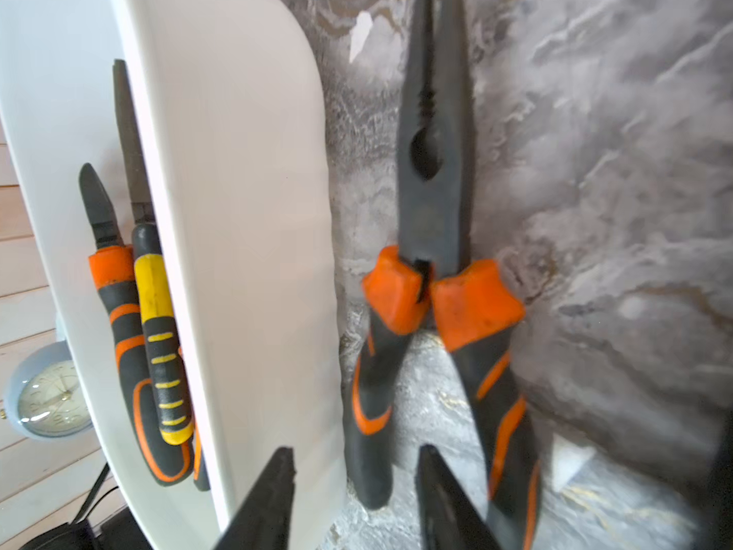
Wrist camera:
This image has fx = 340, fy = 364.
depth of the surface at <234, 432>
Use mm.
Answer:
About 93 millimetres.
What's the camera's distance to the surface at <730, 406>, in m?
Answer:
About 0.073 metres.
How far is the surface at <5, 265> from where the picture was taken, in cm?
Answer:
About 45.5 centimetres.
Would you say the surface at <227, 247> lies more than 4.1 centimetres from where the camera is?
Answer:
Yes.
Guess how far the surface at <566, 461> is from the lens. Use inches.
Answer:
About 3.9 inches.
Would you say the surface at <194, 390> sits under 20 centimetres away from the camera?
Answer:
Yes.
